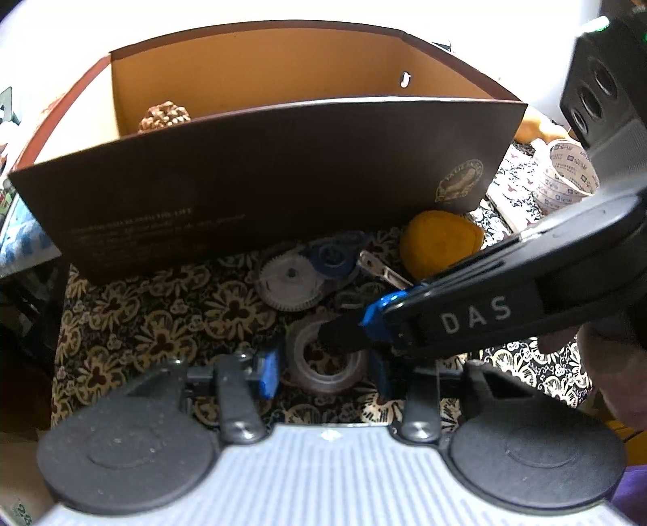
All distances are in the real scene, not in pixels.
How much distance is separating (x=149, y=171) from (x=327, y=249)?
11.1 centimetres

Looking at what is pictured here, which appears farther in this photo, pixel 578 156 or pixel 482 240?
pixel 578 156

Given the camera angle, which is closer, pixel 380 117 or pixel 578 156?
pixel 380 117

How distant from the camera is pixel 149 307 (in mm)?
155

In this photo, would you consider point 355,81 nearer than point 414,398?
No

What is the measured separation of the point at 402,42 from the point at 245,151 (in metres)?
0.268

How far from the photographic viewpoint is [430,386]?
0.080 metres

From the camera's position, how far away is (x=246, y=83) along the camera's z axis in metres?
0.263

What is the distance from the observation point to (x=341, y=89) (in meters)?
0.299

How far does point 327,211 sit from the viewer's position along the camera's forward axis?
0.174 meters

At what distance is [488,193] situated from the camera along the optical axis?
24.2 cm

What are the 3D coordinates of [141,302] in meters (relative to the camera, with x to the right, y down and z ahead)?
(-0.117, 0.021, 0.156)

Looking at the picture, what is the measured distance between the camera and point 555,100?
34.16 inches

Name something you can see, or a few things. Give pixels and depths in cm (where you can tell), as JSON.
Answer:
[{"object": "brown box", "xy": [282, 170], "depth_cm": 13.4}, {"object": "clear tape roll", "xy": [328, 359]}]

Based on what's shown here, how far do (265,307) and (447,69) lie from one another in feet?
0.812

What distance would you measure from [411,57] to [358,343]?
0.297 m

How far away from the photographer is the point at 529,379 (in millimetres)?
155

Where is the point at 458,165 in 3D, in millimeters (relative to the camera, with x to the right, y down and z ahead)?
(82, -67, 175)
